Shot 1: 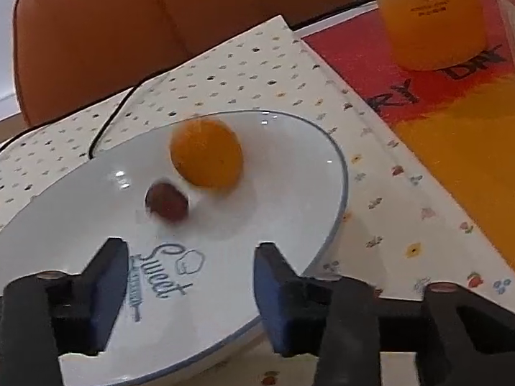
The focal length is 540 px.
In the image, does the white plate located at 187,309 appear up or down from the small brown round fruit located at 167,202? Down
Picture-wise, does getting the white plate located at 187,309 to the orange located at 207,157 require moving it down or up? Up
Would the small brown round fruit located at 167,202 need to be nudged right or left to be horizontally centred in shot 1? Right
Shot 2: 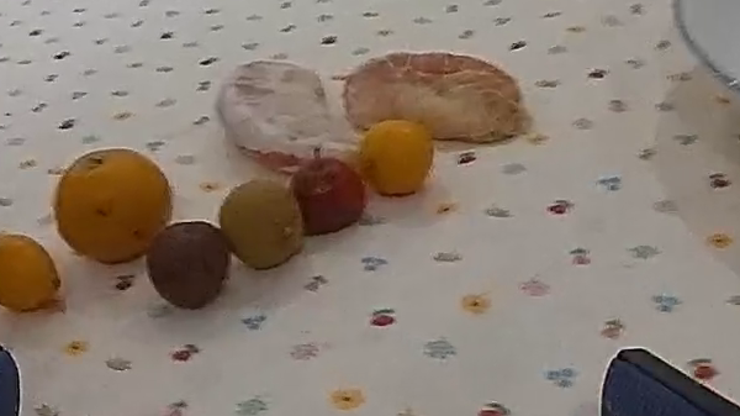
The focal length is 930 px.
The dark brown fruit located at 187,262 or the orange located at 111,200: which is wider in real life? The orange
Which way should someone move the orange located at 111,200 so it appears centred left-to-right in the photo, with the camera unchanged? Right
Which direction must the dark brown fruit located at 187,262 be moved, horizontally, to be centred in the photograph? Right
